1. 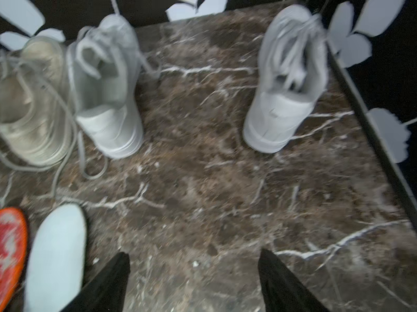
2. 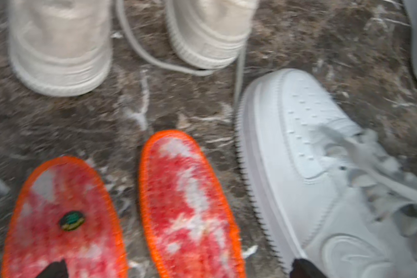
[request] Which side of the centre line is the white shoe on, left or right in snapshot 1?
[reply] left
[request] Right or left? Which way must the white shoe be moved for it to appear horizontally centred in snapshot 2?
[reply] left
